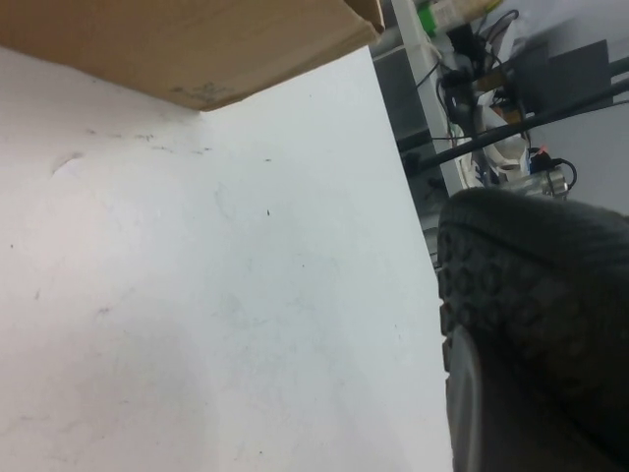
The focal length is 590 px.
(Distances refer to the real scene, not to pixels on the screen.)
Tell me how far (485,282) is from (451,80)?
4.618 feet

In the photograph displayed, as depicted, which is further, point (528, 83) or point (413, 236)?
point (528, 83)

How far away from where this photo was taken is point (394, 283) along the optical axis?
641 mm

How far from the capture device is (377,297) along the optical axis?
582 mm

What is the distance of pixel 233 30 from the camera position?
10.42 inches

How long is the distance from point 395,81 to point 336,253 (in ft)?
2.836

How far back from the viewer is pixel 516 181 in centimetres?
161.4

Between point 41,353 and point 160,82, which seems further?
point 160,82

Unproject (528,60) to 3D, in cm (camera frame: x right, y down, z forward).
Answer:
(67.1, -58.4, 185.9)

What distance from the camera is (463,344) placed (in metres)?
0.099

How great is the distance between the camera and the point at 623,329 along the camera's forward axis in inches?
2.96

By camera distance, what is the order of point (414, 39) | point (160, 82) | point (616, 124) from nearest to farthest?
point (160, 82)
point (414, 39)
point (616, 124)

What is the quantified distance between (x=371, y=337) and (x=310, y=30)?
32.0 cm

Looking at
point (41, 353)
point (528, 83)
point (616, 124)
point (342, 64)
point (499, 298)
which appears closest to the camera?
point (499, 298)

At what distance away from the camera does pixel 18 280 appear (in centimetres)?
23.3

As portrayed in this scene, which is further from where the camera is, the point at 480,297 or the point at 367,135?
the point at 367,135

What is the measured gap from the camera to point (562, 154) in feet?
7.784

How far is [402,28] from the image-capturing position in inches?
50.11

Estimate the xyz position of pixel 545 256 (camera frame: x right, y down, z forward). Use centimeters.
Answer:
(3.4, 0.1, 8.7)

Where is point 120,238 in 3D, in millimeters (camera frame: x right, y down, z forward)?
(-92, -5, 289)

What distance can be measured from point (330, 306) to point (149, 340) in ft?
0.698

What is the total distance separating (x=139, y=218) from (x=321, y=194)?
0.803ft

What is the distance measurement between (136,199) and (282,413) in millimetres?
161
